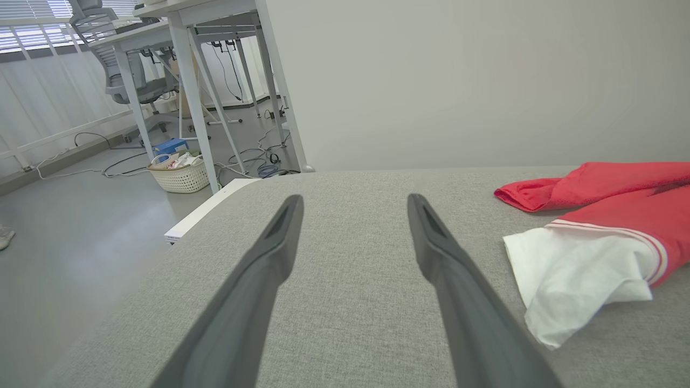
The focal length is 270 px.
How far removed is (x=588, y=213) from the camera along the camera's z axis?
249 mm

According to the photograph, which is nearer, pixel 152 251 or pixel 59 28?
pixel 152 251

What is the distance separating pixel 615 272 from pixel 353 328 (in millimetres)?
184

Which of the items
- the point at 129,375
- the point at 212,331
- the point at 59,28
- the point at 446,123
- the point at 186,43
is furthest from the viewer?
the point at 59,28

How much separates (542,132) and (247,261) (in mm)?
676

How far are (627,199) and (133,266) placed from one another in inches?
52.59

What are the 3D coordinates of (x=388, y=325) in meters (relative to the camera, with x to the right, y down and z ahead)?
(0.036, 0.113, 0.213)

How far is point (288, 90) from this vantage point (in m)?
0.690

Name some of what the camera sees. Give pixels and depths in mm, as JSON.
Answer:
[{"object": "woven basket", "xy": [180, 175], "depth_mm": 1290}]

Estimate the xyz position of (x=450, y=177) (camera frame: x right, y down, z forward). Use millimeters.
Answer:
(163, -16, 402)

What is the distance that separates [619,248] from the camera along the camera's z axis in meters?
0.172

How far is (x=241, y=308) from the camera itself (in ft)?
0.205

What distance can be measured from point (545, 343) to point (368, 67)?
578 mm

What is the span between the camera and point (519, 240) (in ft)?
0.804

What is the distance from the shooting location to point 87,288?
91.8cm

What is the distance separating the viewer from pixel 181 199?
136.7cm

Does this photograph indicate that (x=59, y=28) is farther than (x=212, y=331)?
Yes

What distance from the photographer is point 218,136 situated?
222.4 cm
